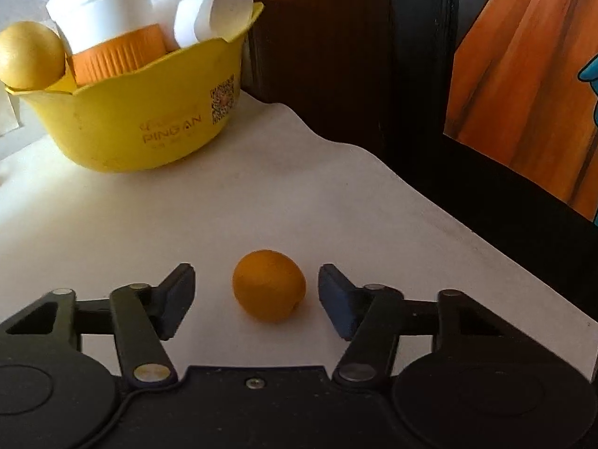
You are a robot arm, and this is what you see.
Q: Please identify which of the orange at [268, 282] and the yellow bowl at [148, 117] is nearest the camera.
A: the orange
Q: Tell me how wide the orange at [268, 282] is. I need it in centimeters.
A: 3.3 centimeters
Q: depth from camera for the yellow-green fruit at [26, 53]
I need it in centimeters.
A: 19.4 centimeters
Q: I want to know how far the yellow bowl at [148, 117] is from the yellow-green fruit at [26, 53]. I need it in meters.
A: 0.107 meters
